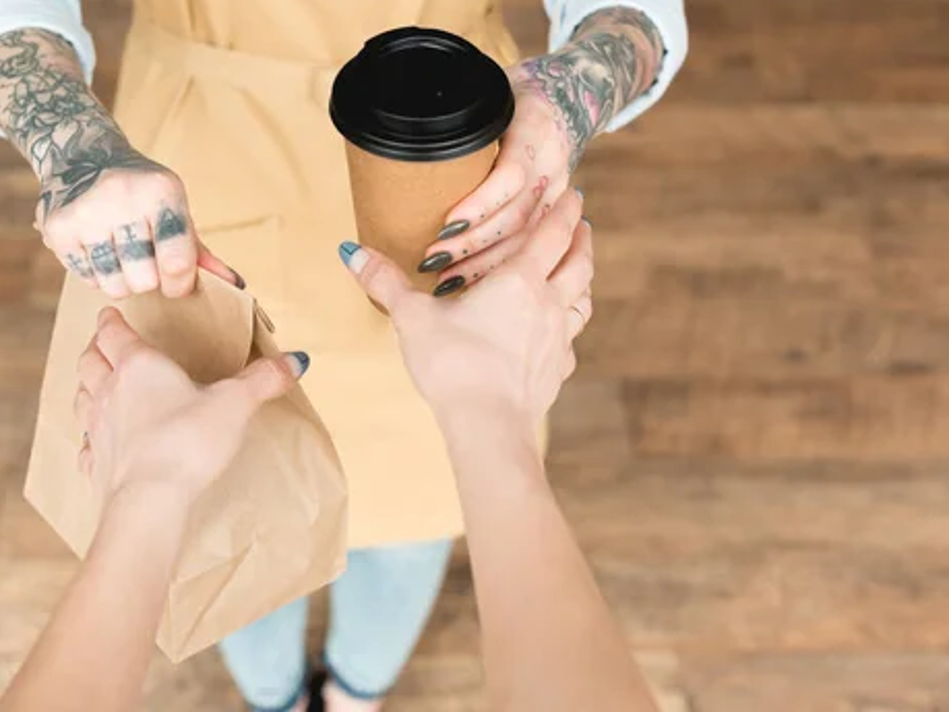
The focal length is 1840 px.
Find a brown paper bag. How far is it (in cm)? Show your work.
Pixel: (245, 506)
Opposite edges: (71, 278), (290, 601)
Apparent size = √((290 - 71)² + (601 - 278)²) = 390 px
True size ≈ 21.0 cm
Depth = focal length × true size / apparent size = 1840 × 21.0 / 390 = 99.1 cm
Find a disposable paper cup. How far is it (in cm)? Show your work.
Pixel: (416, 135)
Opposite edges: (395, 261), (435, 30)
Apparent size = √((435 - 395)² + (261 - 30)²) = 234 px
True size ≈ 11.5 cm
Depth = focal length × true size / apparent size = 1840 × 11.5 / 234 = 90.4 cm
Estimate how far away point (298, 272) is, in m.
1.065
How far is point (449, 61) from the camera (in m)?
0.911
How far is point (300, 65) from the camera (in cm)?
107.2
